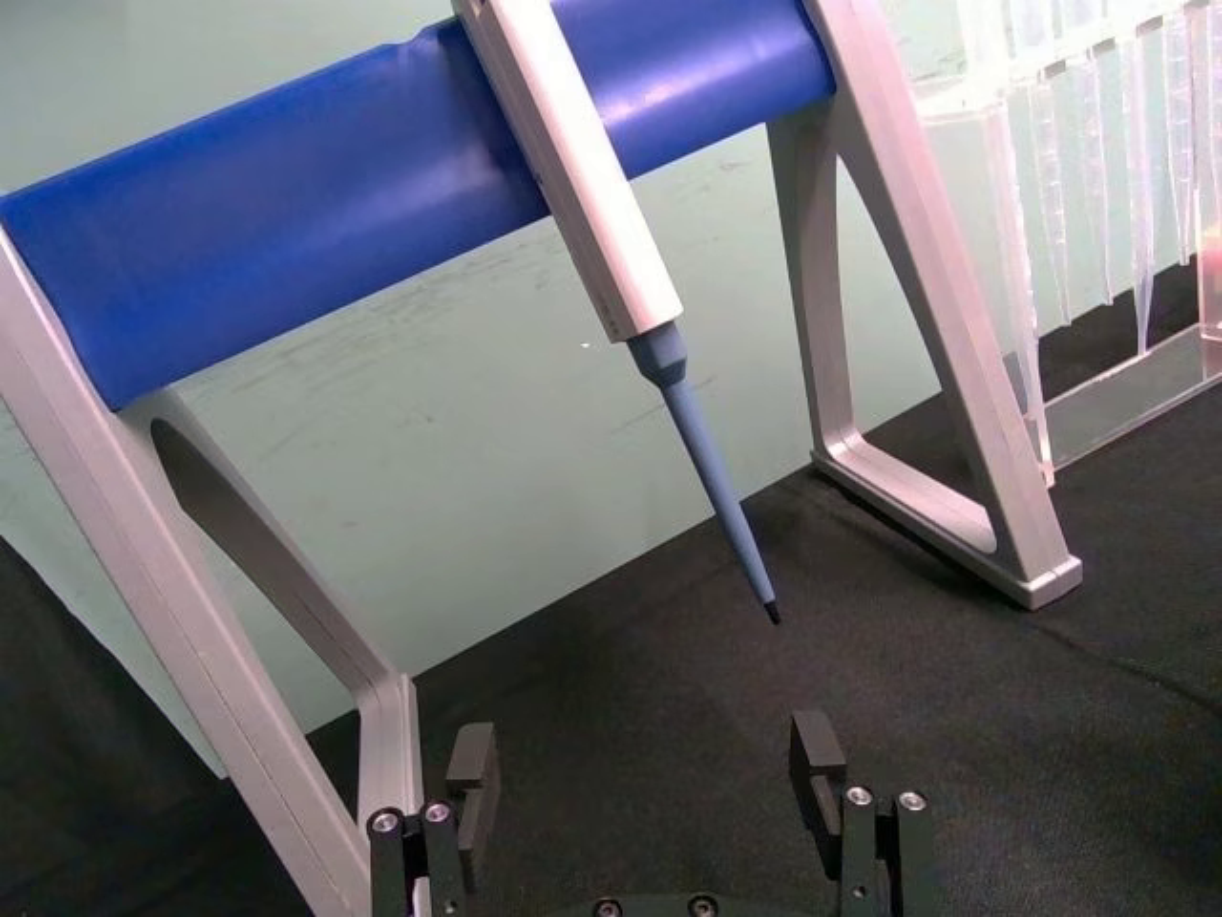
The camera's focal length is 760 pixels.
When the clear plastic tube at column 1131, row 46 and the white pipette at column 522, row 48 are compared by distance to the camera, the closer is the white pipette.
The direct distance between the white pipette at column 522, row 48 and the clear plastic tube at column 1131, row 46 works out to 34.5 centimeters.
